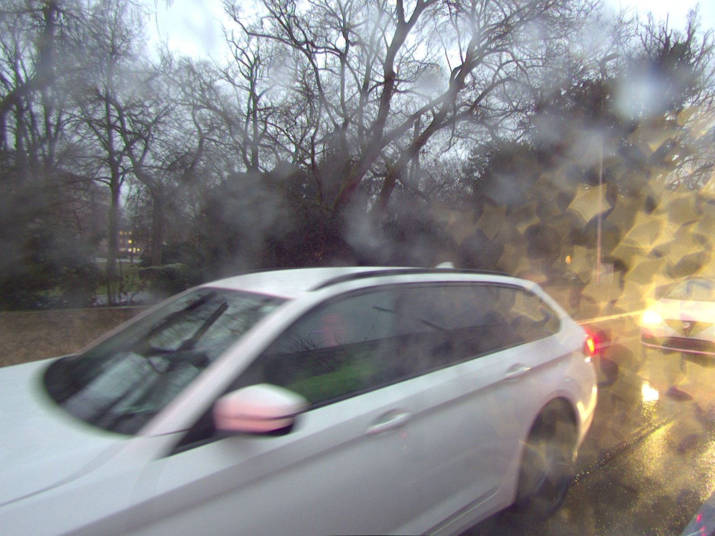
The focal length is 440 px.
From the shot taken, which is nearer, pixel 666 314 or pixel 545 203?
pixel 666 314

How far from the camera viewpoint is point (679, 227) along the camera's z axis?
24.6 metres

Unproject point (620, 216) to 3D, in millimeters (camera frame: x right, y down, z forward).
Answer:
(11159, -2103, 18244)

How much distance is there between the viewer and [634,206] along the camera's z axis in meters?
18.1

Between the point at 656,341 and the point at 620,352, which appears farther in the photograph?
the point at 620,352

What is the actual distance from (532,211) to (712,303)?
25.2ft

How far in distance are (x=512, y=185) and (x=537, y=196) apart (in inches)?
63.3

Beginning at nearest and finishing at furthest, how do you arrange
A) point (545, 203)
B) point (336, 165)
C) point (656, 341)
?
point (656, 341) < point (336, 165) < point (545, 203)

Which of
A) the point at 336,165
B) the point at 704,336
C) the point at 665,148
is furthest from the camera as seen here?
the point at 665,148

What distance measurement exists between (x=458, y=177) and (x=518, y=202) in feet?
30.3

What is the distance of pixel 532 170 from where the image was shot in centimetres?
1543

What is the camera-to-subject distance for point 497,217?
542 inches

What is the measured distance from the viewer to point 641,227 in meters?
17.8

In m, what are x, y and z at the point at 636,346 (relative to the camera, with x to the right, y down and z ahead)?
(4.79, 1.29, 7.37)

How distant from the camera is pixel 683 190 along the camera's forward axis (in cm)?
2622

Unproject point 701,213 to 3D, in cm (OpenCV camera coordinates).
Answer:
(2447, -371, 3026)

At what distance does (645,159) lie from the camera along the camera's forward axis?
1756 cm

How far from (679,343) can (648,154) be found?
13.6 m

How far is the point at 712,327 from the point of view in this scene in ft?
22.1

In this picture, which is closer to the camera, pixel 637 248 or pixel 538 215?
pixel 538 215

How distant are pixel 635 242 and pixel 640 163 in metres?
3.21

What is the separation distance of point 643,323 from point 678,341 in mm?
566

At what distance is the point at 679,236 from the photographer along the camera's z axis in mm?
24234
